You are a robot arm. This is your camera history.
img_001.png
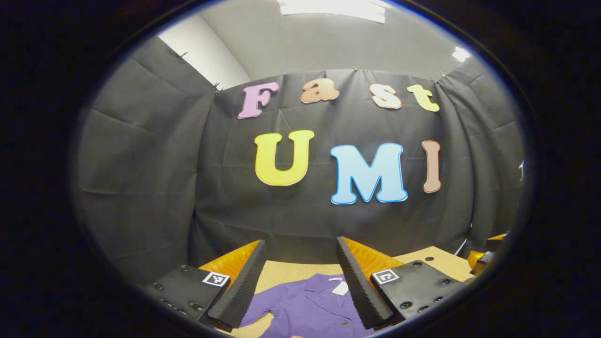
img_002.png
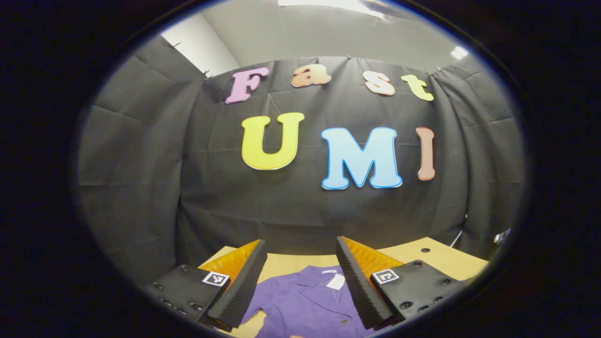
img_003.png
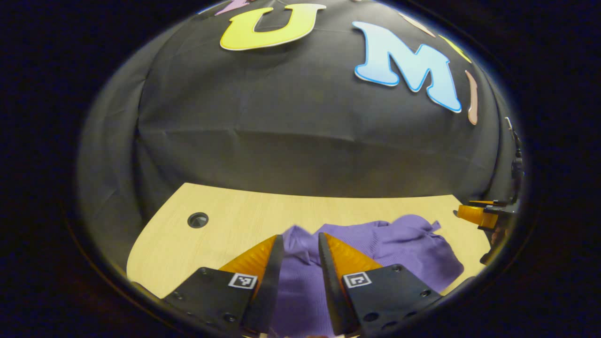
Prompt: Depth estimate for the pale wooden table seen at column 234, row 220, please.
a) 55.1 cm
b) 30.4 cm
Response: b

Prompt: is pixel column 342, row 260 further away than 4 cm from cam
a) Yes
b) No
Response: a

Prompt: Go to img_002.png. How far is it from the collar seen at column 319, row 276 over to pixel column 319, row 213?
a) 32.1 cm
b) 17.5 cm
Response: a

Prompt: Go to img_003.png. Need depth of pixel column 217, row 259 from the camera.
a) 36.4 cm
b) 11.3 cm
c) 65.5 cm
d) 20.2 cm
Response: d

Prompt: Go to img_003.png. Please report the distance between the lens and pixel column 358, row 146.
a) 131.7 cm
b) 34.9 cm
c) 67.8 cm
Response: b

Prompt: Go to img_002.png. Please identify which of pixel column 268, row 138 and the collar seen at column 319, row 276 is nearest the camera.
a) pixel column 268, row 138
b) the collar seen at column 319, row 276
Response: b

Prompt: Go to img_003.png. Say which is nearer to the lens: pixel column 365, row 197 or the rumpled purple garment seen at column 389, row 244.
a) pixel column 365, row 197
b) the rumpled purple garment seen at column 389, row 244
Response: b

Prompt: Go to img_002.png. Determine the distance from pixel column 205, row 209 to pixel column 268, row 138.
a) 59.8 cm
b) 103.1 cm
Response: a

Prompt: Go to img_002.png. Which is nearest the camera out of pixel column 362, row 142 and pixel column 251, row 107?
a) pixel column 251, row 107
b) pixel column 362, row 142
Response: b

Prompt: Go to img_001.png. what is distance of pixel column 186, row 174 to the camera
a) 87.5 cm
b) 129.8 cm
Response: a

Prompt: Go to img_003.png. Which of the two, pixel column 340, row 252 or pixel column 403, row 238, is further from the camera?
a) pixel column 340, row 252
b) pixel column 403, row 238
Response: b

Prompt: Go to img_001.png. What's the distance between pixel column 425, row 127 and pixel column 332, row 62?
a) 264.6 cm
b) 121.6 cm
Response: a

